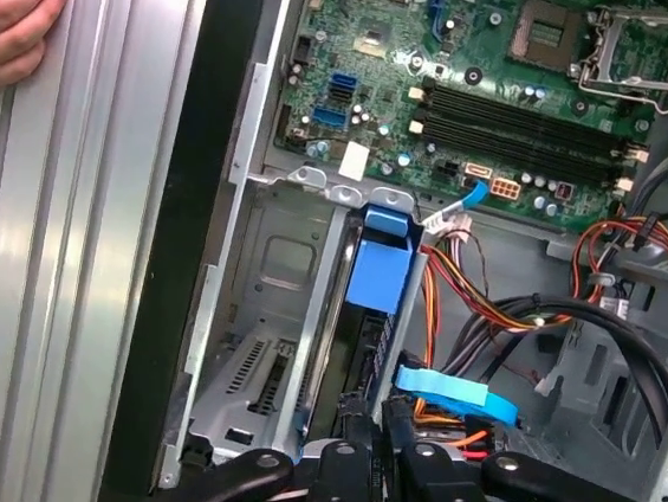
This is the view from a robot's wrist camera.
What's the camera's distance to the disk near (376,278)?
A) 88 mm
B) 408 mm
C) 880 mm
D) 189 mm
D
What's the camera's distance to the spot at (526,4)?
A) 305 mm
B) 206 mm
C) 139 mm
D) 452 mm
A
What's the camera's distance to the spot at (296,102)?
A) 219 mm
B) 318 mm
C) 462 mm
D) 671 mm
B
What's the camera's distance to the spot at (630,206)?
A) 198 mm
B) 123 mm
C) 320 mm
C
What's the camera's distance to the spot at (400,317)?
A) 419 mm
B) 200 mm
B
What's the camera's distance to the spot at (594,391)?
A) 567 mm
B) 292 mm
B
